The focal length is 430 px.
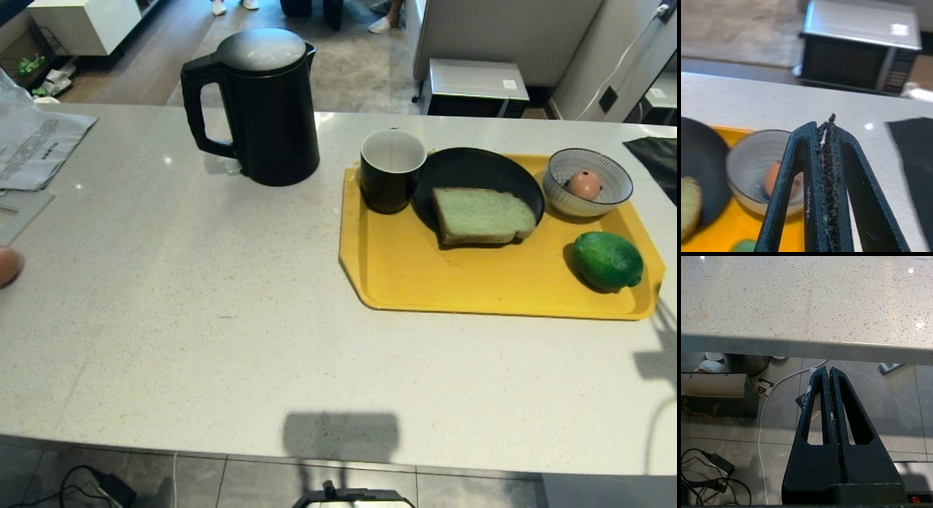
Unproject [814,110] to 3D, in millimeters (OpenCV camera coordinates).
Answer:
(10, -22, 659)

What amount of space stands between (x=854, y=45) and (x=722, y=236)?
1.475m

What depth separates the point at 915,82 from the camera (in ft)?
7.183

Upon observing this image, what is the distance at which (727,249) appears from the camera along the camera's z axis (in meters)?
0.479

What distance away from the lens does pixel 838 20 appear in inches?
75.58

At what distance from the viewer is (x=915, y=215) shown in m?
0.550

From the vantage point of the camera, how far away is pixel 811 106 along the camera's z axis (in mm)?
665

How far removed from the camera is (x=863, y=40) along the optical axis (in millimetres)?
1845

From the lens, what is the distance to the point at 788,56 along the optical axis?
83.99 inches

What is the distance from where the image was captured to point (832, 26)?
1881mm

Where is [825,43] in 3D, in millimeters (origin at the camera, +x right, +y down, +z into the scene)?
(73, -345, 1854)

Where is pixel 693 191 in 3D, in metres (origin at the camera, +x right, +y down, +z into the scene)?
(-0.135, 0.078, 0.496)

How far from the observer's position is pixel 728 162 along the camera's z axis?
49.5 centimetres
